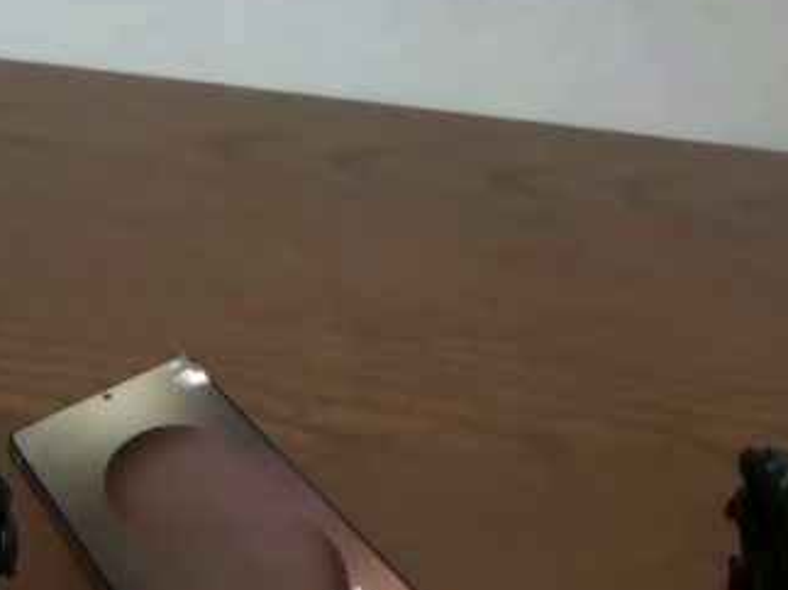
Depth aside, aligning with the phone needs a move of 52mm to the left and 149mm down.
The image puts the phone at a depth of 262mm.
